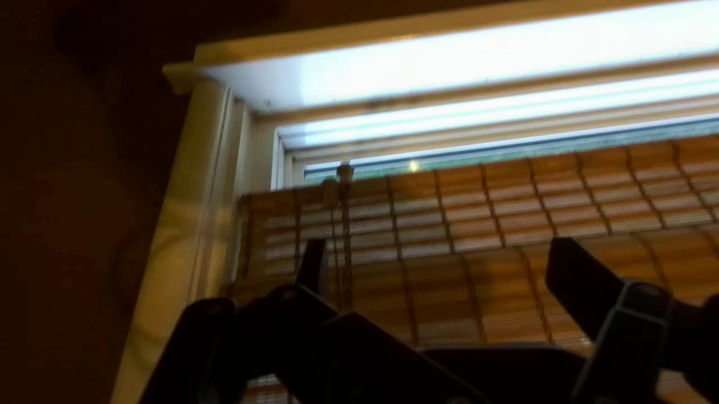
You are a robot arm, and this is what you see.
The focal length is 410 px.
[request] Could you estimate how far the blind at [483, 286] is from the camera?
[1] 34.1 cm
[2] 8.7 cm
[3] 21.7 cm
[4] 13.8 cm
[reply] 1
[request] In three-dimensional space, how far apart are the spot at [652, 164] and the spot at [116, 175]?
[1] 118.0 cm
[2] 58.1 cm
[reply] 2
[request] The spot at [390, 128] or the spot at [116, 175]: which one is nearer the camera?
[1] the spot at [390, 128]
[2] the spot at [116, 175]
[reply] 2
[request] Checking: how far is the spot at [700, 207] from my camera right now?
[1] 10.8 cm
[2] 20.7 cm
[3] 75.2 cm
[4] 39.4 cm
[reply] 4
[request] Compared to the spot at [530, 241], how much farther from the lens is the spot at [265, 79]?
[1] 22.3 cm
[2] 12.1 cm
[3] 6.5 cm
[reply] 2
